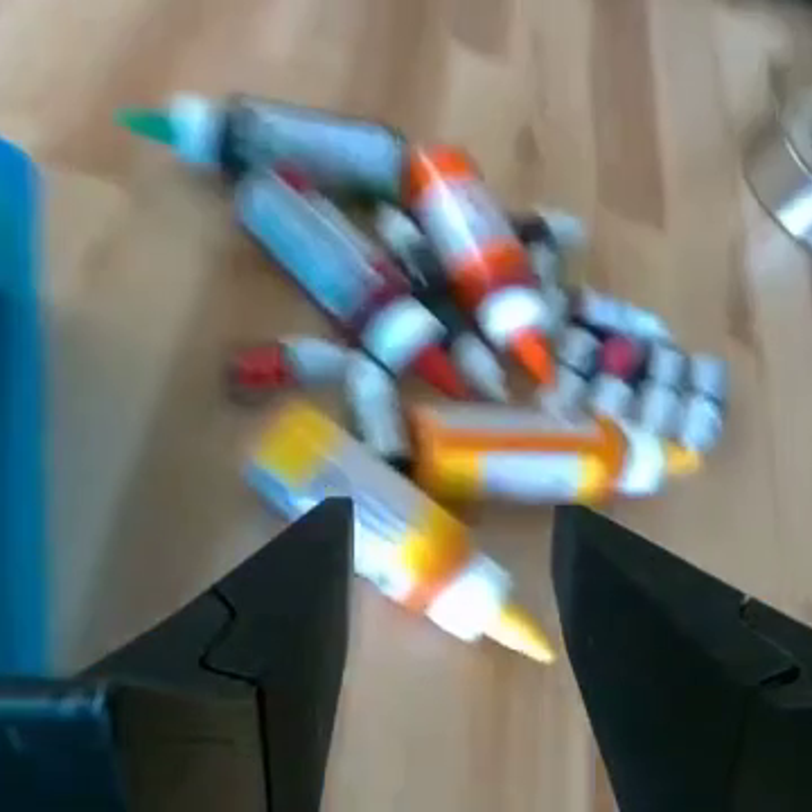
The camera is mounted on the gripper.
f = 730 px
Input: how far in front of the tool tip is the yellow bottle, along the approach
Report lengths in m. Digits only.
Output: 0.112
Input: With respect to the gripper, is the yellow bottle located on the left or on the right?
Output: left
